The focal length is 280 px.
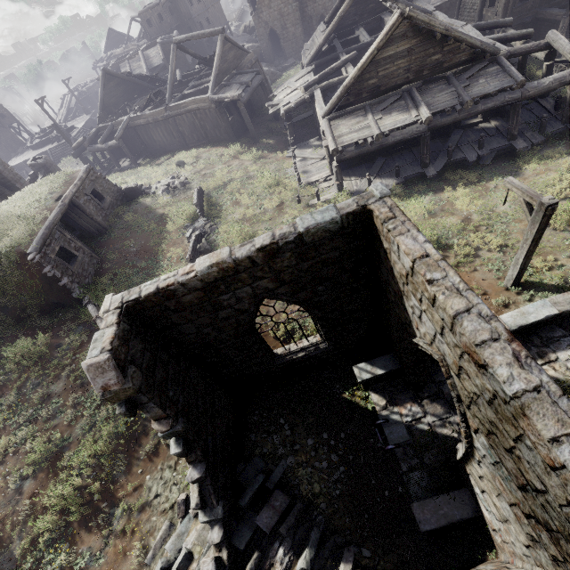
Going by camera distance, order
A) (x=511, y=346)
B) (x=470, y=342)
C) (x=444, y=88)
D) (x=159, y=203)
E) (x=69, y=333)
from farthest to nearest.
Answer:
(x=159, y=203) > (x=444, y=88) > (x=69, y=333) > (x=470, y=342) > (x=511, y=346)

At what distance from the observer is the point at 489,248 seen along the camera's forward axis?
1095cm

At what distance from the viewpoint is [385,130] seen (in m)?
14.0

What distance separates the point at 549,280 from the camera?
8.98 m

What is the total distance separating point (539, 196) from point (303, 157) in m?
15.2

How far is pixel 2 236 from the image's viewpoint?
13.1 m

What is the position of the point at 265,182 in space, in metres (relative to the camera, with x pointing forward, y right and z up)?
(18.66, -1.25, 6.73)

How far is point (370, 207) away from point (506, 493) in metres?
4.74

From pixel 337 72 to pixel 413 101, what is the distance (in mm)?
15478

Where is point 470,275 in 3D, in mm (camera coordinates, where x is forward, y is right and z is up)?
(10336, 6735, 339)

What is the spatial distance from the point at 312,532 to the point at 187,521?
3201 millimetres

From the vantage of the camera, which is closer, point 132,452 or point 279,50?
point 132,452

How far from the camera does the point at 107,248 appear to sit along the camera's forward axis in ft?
52.7

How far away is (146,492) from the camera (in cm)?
816

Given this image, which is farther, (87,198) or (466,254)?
(87,198)

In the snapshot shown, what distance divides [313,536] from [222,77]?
28074mm

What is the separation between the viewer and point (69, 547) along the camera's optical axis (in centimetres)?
764

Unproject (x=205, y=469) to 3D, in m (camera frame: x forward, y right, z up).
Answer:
(6.24, -1.75, -4.05)

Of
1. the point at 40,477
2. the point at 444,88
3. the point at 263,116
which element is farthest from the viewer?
the point at 263,116

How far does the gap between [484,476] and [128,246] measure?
17494 millimetres

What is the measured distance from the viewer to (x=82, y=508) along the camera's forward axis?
26.5 ft

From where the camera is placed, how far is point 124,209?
1812 centimetres

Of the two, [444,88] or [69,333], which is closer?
[69,333]
